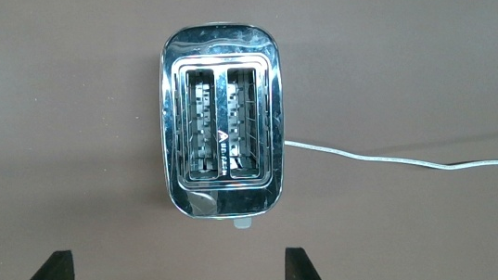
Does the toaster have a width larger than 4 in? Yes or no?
yes
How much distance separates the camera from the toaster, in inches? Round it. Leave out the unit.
18
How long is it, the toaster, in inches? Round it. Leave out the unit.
10
